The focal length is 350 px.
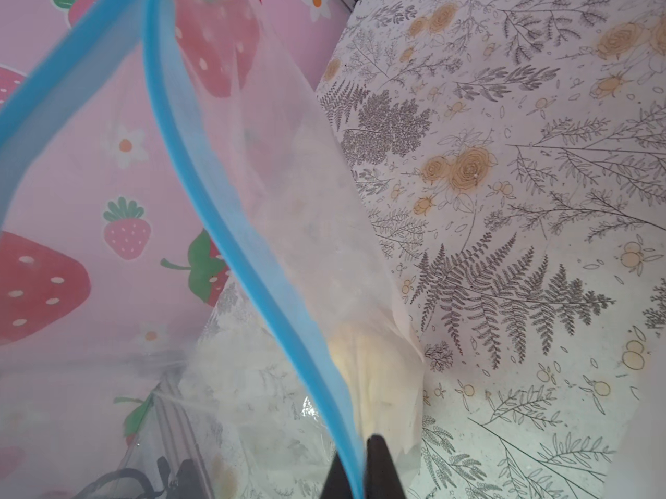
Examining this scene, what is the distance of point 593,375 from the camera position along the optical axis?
0.209 m

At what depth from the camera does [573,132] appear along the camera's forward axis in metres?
0.268

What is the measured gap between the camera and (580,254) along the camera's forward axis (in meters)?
0.237

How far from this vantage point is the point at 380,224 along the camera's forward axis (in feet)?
1.302

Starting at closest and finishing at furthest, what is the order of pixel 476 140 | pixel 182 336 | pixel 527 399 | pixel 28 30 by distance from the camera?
pixel 527 399 < pixel 476 140 < pixel 28 30 < pixel 182 336

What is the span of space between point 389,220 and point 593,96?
20.7cm

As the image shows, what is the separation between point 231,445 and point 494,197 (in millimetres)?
423

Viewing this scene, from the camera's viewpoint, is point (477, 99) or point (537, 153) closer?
point (537, 153)

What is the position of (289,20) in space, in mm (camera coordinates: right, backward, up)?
(-73, -635, 376)

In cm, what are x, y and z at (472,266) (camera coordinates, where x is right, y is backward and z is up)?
(12.3, -29.6, -1.4)

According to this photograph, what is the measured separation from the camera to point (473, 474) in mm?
243

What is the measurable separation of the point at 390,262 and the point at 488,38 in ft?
0.812

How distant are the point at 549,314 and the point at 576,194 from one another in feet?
0.292

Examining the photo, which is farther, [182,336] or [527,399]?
[182,336]

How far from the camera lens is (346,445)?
0.080 metres

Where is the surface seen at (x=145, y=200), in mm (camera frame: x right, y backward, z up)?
(-300, -598, 74)

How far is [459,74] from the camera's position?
38.1 cm

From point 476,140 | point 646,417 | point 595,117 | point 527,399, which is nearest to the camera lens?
point 646,417

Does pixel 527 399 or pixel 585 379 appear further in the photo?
pixel 527 399

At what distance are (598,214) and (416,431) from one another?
20.7cm

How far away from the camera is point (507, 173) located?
299 mm

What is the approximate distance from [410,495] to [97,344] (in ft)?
1.740

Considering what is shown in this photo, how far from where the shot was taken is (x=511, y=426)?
23.5 cm
